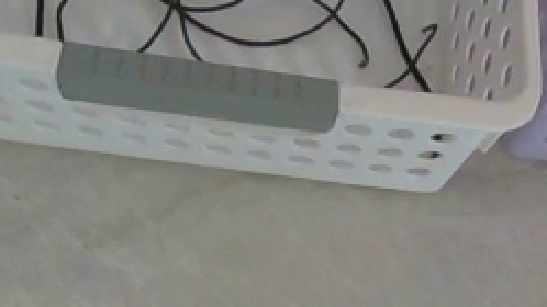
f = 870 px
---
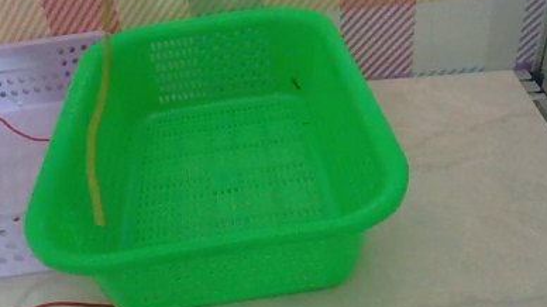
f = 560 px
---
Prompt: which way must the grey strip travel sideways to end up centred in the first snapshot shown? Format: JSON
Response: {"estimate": "right"}

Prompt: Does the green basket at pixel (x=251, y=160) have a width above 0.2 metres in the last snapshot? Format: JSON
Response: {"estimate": true}

